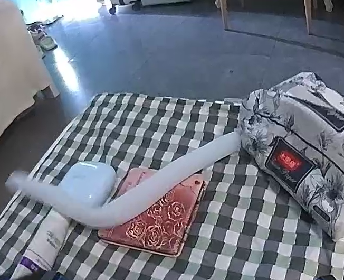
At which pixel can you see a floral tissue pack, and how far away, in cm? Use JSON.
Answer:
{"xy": [323, 160], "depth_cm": 19.8}

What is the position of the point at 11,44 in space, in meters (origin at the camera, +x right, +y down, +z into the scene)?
(-0.686, -0.429, 1.238)

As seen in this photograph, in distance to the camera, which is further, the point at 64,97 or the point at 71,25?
the point at 71,25

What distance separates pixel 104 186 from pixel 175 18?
1907 mm

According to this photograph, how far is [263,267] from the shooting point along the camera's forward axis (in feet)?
0.599

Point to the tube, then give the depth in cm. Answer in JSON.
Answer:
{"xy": [49, 239], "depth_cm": 23.0}

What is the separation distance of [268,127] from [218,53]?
52.10 inches

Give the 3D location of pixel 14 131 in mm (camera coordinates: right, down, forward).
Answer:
(-740, -60, 1413)

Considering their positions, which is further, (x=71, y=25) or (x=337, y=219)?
(x=71, y=25)

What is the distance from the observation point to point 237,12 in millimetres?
1854

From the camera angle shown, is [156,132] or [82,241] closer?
[82,241]

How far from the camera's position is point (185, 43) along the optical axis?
65.12 inches

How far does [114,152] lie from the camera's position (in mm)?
299

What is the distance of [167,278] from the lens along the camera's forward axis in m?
0.196

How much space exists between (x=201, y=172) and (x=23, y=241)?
162 mm

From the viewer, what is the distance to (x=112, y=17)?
92.02 inches

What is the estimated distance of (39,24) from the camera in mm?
2722

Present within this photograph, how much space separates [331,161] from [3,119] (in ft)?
4.440

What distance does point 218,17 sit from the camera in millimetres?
1849
